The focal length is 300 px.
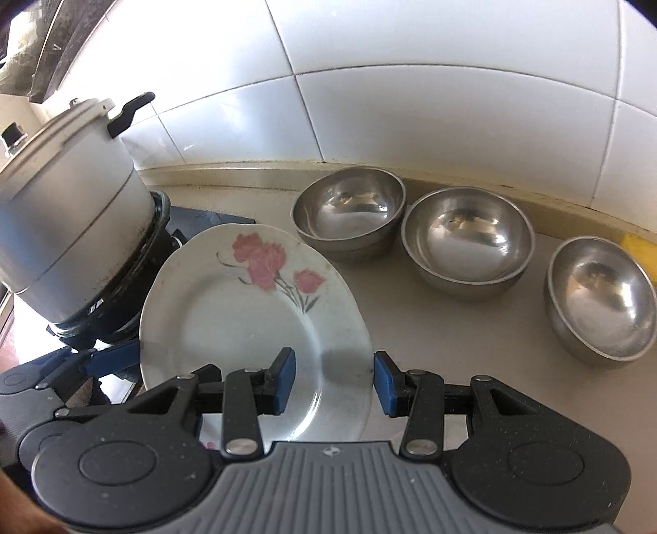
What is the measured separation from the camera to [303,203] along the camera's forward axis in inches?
11.99

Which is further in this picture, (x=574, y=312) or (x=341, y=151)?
(x=341, y=151)

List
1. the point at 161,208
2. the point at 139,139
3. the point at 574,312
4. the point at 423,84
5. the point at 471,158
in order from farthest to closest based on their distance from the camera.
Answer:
the point at 139,139, the point at 161,208, the point at 471,158, the point at 423,84, the point at 574,312

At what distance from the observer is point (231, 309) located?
0.161 meters

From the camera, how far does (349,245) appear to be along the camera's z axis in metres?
0.263

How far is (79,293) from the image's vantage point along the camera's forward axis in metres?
0.236

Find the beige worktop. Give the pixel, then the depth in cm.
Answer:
(451,349), 23.4 cm

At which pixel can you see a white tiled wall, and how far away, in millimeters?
(410, 102), 253 millimeters

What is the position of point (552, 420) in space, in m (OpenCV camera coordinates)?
(0.055, 0.035, 0.056)

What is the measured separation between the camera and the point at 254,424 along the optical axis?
0.064 meters

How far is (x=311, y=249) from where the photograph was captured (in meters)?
0.143

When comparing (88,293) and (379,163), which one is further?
(379,163)

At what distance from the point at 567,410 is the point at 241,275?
0.848 ft

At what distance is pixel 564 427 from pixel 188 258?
0.598 ft

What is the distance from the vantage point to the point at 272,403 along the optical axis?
0.296 feet

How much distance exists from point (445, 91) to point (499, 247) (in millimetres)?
151

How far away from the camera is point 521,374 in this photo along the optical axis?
0.205 m

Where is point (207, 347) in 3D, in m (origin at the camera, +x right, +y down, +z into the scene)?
(-0.073, 0.038, 0.165)

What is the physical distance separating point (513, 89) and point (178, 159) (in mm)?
574
